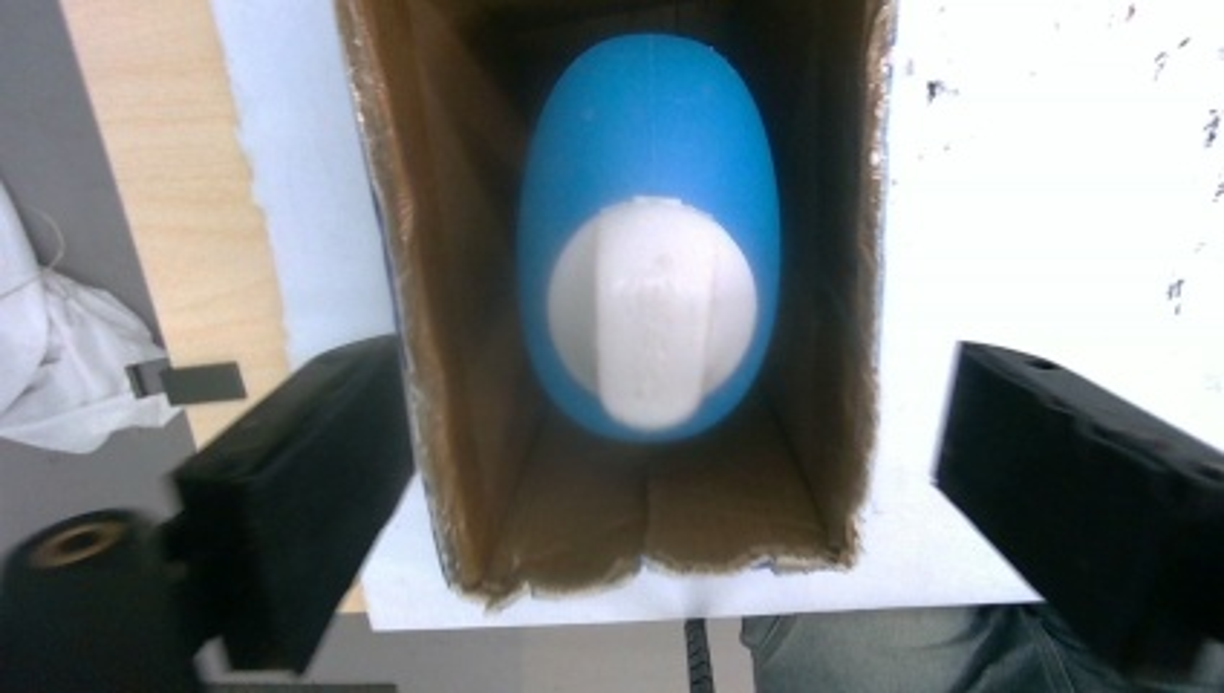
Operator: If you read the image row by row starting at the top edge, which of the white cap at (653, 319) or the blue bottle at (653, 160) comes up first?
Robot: the blue bottle
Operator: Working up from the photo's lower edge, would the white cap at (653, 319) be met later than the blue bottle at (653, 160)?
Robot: no
